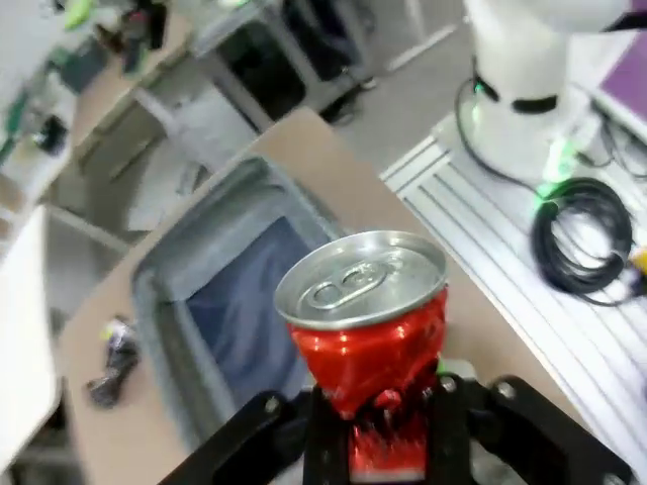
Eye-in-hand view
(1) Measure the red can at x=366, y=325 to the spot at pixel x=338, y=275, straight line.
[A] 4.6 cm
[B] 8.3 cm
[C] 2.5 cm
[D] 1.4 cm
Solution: [C] 2.5 cm
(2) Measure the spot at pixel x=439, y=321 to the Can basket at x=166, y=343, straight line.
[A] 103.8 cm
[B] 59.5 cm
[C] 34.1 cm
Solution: [C] 34.1 cm
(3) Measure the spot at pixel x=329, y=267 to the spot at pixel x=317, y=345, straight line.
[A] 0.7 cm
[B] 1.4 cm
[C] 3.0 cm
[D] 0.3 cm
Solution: [C] 3.0 cm
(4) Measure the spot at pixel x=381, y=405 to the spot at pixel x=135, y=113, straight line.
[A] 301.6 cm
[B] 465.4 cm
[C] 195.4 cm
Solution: [A] 301.6 cm
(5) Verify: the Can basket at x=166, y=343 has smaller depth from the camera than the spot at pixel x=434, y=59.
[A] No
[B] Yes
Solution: [B] Yes
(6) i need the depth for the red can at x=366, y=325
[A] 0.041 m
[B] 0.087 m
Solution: [B] 0.087 m
